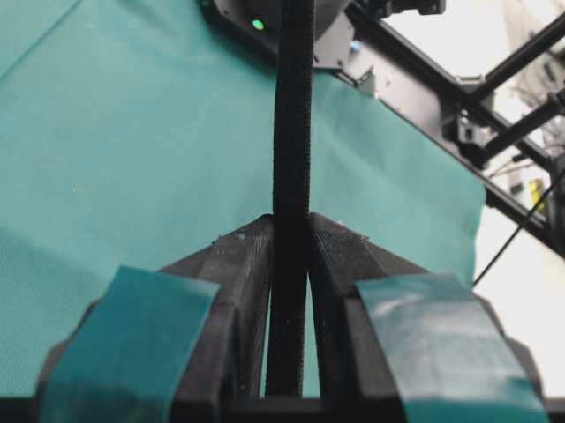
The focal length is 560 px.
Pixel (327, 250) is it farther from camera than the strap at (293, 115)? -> no
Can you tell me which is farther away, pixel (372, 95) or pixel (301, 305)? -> That would be pixel (372, 95).
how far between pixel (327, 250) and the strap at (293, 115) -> I get 4.9 centimetres.
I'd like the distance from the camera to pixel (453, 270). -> That's 57.6 centimetres.
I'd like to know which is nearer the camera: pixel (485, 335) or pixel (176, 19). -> Going with pixel (485, 335).
